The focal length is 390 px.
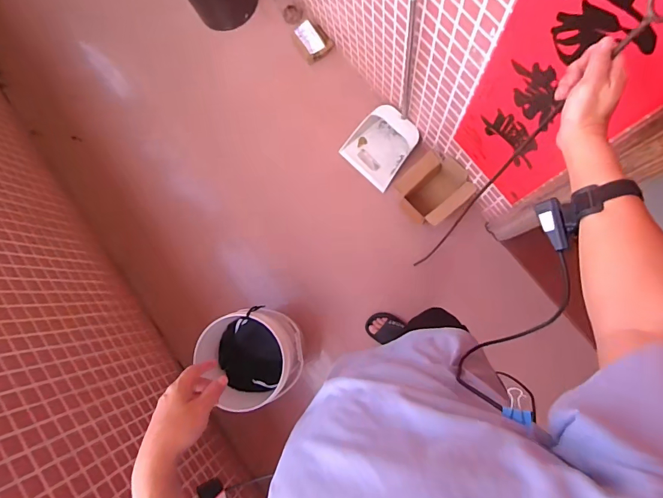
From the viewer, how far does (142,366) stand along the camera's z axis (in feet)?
4.774

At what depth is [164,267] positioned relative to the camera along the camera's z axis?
6.115ft

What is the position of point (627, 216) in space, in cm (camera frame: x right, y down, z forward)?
(32.5, -3.5, 43.3)

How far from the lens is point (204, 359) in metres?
1.325

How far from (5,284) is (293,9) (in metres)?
1.498

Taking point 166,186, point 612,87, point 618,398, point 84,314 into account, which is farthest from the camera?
point 166,186

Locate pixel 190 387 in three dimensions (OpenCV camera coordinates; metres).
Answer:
(-0.198, 0.194, 0.552)

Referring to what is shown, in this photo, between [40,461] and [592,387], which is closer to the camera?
[592,387]

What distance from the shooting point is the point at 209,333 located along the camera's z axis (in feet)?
4.423

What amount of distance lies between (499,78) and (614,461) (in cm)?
81.8

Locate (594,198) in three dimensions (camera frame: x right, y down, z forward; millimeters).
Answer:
(307, -58, 460)

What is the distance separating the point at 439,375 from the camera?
485 mm

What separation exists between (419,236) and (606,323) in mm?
1125

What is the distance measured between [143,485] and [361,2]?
1.320 meters

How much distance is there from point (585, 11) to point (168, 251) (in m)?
1.808

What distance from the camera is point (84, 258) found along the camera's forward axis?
1571mm

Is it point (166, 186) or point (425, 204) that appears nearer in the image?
point (425, 204)

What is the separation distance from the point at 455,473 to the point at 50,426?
1.111 metres

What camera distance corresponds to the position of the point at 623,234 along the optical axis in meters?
0.428

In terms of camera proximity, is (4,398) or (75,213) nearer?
(4,398)

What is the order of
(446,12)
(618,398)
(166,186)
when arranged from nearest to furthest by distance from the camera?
(618,398) → (446,12) → (166,186)

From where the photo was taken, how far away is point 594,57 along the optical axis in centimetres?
48.4

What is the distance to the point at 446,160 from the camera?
4.810ft
